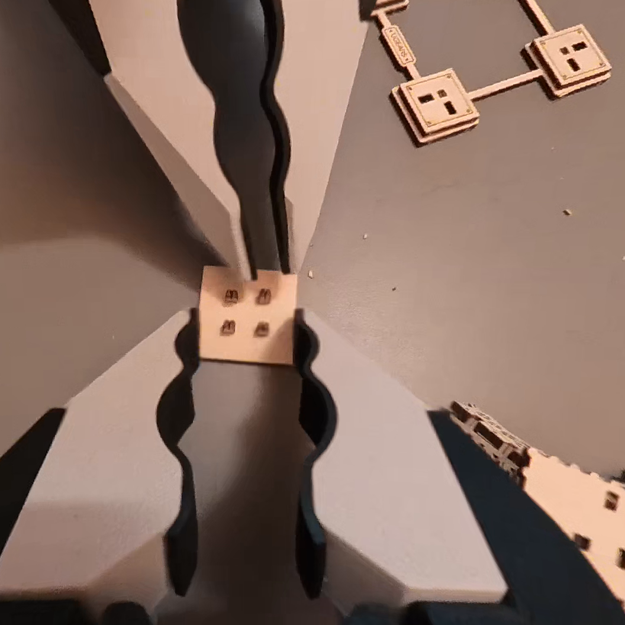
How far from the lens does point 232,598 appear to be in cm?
13.1

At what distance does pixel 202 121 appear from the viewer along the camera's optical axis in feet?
0.393

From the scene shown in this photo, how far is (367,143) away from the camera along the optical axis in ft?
0.621

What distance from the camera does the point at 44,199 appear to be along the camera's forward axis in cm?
16.0

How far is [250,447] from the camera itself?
146mm

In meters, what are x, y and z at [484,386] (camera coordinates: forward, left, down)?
(0.167, -0.054, 0.026)

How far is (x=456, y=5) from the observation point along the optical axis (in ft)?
0.712

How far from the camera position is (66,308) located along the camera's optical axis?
14.9 centimetres

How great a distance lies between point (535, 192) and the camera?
19.5 centimetres

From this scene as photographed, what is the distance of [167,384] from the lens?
94 mm
